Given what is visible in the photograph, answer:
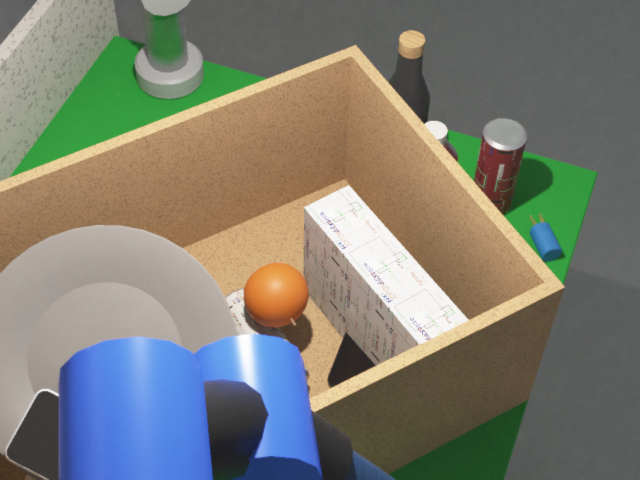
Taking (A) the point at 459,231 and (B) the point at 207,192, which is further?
(B) the point at 207,192

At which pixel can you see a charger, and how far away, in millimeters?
(544,240), 1387 millimeters

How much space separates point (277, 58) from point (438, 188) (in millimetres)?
1449

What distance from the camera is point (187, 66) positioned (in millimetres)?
1553

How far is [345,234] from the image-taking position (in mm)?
1216

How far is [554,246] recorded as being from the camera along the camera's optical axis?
54.34 inches

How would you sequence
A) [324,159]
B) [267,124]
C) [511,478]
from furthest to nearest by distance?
[511,478]
[324,159]
[267,124]

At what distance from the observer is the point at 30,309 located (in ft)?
3.70

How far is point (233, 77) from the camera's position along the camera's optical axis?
5.220ft

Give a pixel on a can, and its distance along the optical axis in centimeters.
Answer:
(500,161), 135.3 centimeters

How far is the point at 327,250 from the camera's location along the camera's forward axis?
1235 millimetres

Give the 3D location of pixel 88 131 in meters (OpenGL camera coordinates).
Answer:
(-0.315, 0.148, -1.522)

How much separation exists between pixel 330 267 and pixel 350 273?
4.9 centimetres

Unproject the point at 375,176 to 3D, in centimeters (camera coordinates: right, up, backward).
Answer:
(6.8, 7.8, -137.9)

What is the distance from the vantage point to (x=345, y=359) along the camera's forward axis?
1.28 meters

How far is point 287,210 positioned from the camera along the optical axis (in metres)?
1.44

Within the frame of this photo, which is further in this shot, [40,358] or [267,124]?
[267,124]

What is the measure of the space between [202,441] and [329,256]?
1.994 feet

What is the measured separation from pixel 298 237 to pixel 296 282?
188 mm
